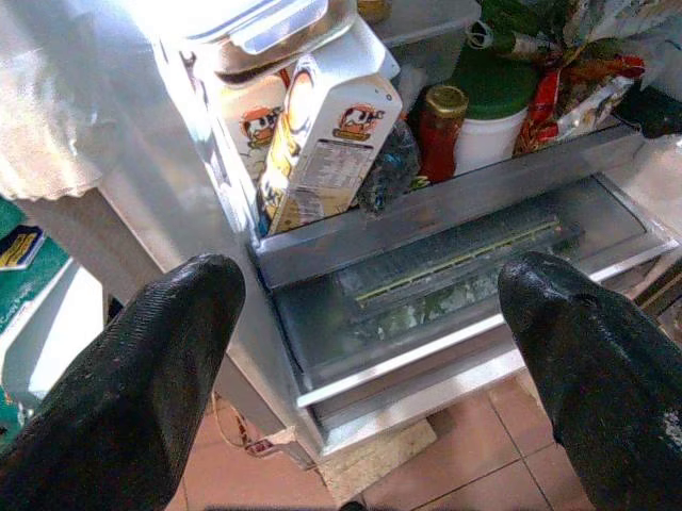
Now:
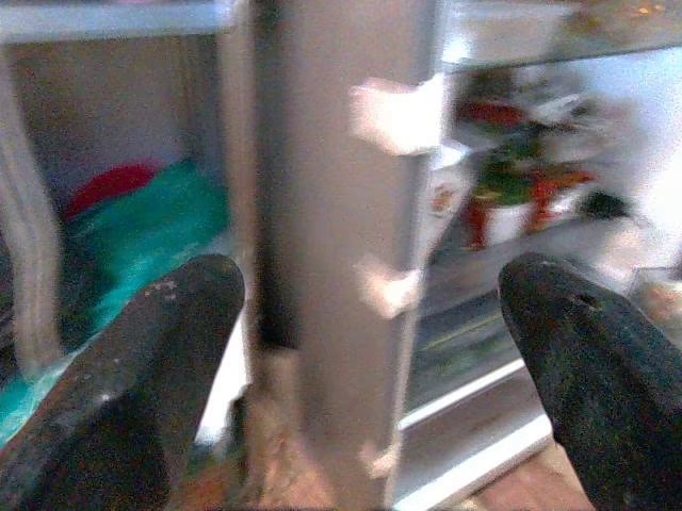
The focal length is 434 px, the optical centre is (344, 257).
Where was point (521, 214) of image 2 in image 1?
[511, 128]
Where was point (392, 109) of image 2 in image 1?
out of view
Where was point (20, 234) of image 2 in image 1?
out of view
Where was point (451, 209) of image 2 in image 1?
[385, 135]
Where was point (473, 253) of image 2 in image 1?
[429, 188]
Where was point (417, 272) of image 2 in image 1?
hidden
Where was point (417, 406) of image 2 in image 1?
[332, 379]
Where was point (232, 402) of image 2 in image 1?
hidden
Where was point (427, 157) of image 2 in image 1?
[110, 197]
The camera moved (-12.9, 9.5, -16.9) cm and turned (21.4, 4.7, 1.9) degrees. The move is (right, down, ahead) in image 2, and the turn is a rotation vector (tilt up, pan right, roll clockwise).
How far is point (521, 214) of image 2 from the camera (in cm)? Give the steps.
Match in image 1: (511, 128)
Lens distortion: small
With the camera's turn undone = (511, 128) rotated by (-21.4, -4.7, -1.9) degrees = (464, 291)
Parallax in y = 291 - 214 = 77 px
Pixels from centre = 291 - 257 = 34 px
Depth = (focal length * move down - pixels from centre * move ahead) / parallax = (434 * 9.5 - 34 * (-16.9)) / 77 = (4123 - (-574.6)) / 77 = 4697.6 / 77 = 61.0 cm
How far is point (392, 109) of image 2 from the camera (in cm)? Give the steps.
Match in image 1: out of view, so can't triangulate
Depth by eye: about 27.4 cm
